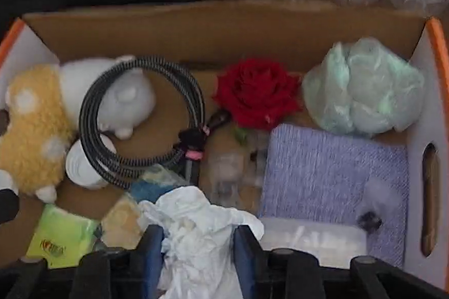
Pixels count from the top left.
Between the white tissue near (198, 277) and the box, the greater distance from the camera belongs to the box.
In the real scene, the red flower near (255, 91) and the box near (201, 35) are separated by 6 centimetres, point to point.
In reality, the red flower near (255, 91) is 5 centimetres wide.
